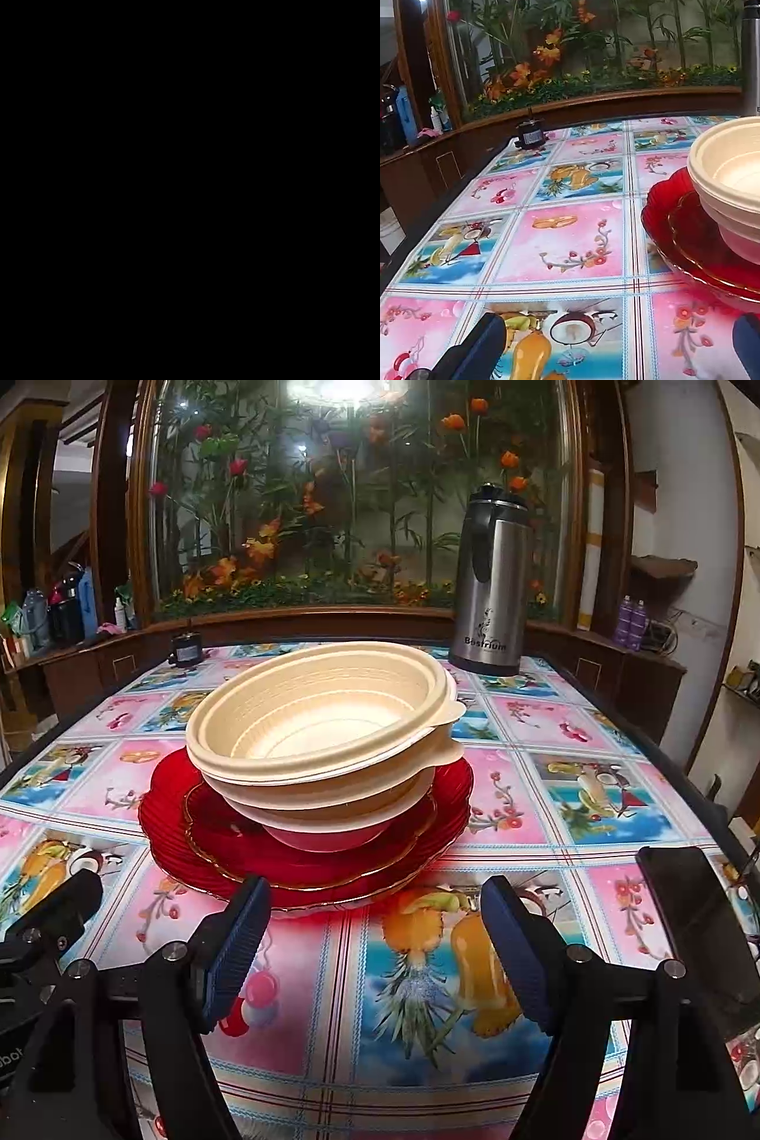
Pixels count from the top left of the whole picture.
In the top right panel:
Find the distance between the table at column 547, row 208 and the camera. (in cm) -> Roughly 36.2 cm from the viewpoint.
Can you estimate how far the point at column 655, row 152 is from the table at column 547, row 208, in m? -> Approximately 0.217 m.
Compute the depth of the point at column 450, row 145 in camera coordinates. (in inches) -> It's about 57.5 in away.
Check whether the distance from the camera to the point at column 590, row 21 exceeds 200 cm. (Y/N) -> N
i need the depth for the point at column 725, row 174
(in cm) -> Around 22.4 cm.
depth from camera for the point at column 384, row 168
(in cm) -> Close to 143.0 cm.
